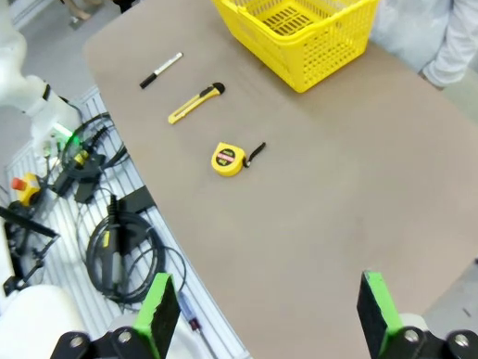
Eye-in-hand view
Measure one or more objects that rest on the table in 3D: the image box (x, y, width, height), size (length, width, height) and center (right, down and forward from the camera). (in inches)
- yellow tape measure: [211, 142, 55, 35]; [3.7, 2.6, 0.9]; [-0.1, -1.4, 24.9] in

